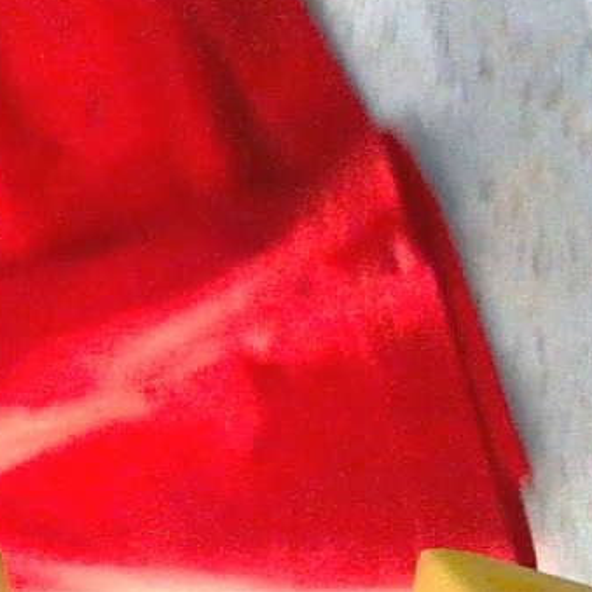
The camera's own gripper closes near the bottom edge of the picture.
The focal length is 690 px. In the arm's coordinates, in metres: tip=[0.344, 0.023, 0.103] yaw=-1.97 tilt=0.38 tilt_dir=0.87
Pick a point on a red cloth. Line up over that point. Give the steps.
Red cloth: at (74, 341)
Spot straight below the gripper: (334, 357)
Gap right in the picture ≈ -0.074 m
Gap up in the picture ≈ -0.004 m
Picture right, in the arm's axes = (cos(yaw), sin(yaw)) = (cos(-1.97), sin(-1.97)) = (-0.389, -0.921)
Picture up, in the arm's axes = (-sin(yaw), cos(yaw)) = (0.921, -0.389)
Move = gap right × picture right + gap up × picture up = -0.074 × (-0.389, -0.921) + (-0.004) × (0.921, -0.389) = (0.025, 0.070) m
New position = tip + move = (0.344, 0.023) + (0.025, 0.070) = (0.369, 0.093) m
Length of the move = √(0.025² + 0.070²) = 0.074 m
Lined up before moving (within 0.02 m)? 0.074 ≥ 0.02, so no
